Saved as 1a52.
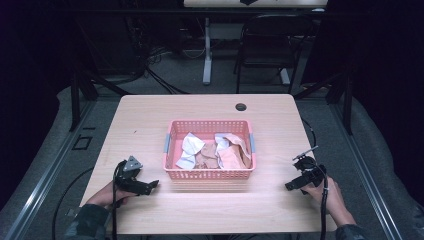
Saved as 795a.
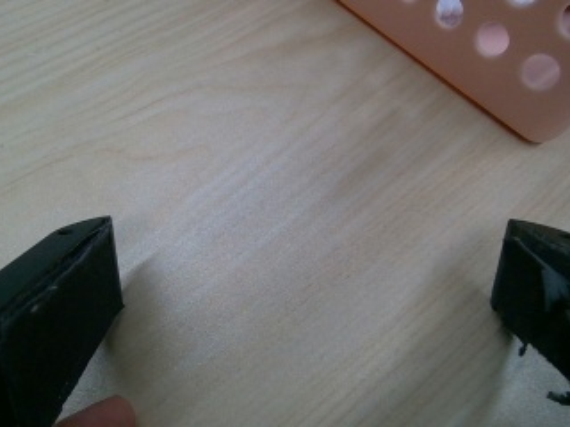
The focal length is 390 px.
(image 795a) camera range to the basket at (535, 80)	108mm
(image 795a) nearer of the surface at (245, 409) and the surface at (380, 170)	the surface at (245, 409)
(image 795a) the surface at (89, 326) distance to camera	73mm
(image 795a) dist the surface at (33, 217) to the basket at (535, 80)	145mm
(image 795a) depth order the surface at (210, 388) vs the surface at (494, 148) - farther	the surface at (494, 148)
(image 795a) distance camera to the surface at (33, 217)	106mm
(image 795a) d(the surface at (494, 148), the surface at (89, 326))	121mm
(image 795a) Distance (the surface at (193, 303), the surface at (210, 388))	21mm
